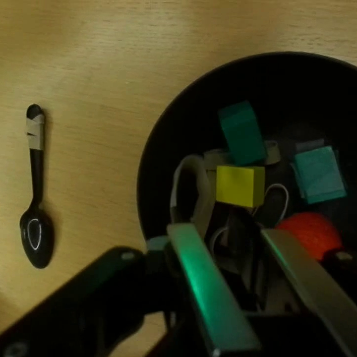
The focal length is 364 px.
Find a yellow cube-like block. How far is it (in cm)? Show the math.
Location: (240, 186)
Opposite edges: (215, 187), (264, 189)
Span in pixels = sqrt((264 - 215)^2 + (189 - 187)^2) = 49 px
Actual span: about 3.5 cm
Distance from the camera = focal length * actual span / span in pixels = 364 * 3.5 / 49 = 26.0 cm
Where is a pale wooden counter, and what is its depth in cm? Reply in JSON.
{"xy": [102, 75], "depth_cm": 33.9}
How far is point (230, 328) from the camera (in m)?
0.08
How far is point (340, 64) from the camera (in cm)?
20.7
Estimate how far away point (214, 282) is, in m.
0.10
